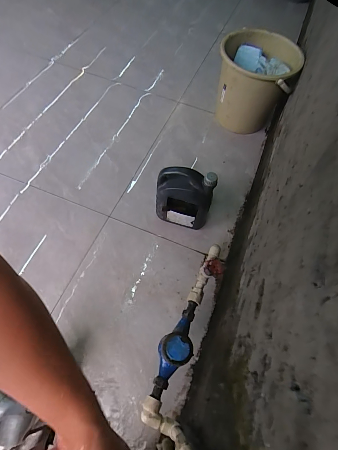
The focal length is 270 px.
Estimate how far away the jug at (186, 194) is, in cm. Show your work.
Edges: (186, 167), (186, 227)
Actual span ≈ 23.2 cm
Apparent span = 227 - 167 = 60 px
Distance from the camera = focal length * actual span / apparent span = 270 * 23.2 / 60 = 104.4 cm
